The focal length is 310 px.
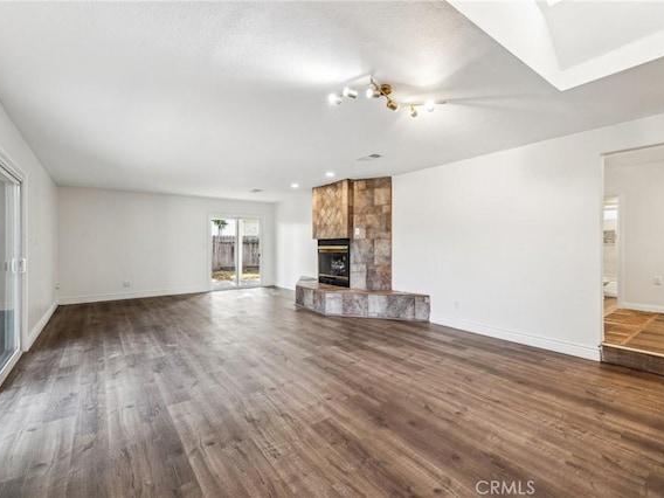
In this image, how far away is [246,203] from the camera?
9.00 m

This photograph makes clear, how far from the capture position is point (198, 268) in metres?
8.28

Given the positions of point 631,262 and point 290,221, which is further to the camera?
point 290,221

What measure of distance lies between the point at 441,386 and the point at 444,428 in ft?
2.14

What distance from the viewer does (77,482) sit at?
1690 millimetres

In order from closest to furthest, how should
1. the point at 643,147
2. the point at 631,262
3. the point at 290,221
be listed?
the point at 643,147
the point at 631,262
the point at 290,221

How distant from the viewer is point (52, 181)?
19.4ft

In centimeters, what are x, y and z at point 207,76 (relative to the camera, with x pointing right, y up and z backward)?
(-89, 124, -226)

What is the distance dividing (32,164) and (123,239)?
343 cm

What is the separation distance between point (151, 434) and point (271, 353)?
159 centimetres

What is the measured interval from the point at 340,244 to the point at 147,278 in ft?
16.0

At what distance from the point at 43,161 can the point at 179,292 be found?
4.12 m

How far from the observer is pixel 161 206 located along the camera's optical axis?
7.77m

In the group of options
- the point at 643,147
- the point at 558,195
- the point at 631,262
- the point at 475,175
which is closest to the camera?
the point at 643,147

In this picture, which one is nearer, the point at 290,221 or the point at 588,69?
the point at 588,69

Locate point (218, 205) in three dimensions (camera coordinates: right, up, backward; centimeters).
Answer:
(-307, 119, -850)

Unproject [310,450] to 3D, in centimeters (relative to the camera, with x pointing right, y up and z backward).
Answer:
(-13, -124, -192)

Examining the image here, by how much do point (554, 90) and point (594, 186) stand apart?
1.53 meters

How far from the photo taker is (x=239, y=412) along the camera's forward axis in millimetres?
2372

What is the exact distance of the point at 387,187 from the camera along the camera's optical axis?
18.7 feet

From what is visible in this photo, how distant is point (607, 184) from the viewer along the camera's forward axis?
543 centimetres

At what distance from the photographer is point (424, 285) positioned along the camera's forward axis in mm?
5115

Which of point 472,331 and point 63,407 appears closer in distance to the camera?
point 63,407
